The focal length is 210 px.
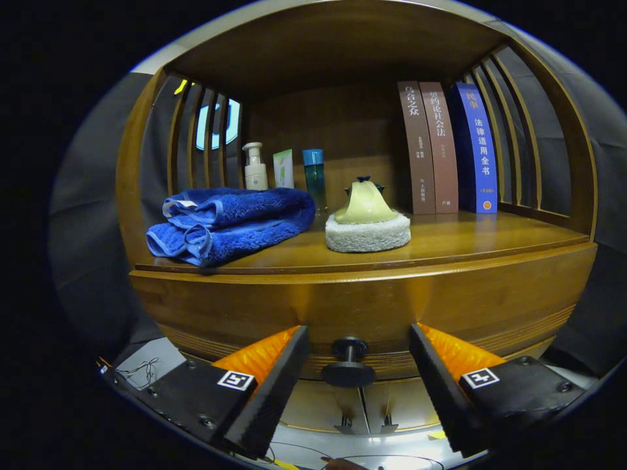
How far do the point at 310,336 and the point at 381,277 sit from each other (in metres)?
0.07

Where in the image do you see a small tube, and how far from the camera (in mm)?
[283,168], 394 mm

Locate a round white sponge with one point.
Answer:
(368,234)

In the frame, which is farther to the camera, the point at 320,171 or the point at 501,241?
the point at 320,171

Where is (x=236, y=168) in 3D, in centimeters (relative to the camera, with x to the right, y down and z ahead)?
(-18.9, -17.8, 46.4)

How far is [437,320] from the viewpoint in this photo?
0.11 m

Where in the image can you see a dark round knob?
(348,362)

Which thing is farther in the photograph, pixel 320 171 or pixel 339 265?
pixel 320 171

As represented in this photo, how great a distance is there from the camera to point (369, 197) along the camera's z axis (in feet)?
0.57

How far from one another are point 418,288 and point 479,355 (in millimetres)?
60

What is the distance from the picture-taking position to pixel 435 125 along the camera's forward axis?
248mm

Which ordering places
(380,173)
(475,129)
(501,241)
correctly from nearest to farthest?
(501,241), (475,129), (380,173)

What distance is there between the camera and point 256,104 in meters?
0.47

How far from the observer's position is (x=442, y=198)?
279 mm

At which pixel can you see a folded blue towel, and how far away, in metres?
[231, 222], 0.198 metres

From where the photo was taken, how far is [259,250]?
0.21 metres

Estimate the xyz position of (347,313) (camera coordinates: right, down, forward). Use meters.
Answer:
(0.020, 0.057, 0.126)

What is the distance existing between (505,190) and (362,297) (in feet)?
1.13

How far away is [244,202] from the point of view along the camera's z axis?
20.5cm

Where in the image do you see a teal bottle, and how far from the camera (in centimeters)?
(314, 176), 38.5 centimeters

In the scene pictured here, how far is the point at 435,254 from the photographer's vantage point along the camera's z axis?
131mm

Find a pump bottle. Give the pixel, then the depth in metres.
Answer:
[255, 168], 0.398 metres

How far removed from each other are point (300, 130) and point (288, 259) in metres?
0.43
